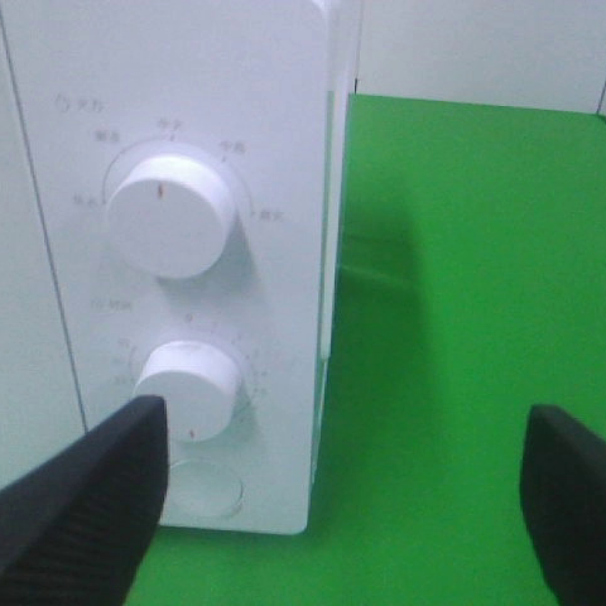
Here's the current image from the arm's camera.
Stitching this image onto the left end of a panorama, would the white knob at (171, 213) sit nearer the stitch line than the far edge?
[A] no
[B] yes
A
Sorting by position in the frame with the lowest in the image listed first, which of the white knob or the round button at (205, 489) comes first?
[A] the white knob
[B] the round button
B
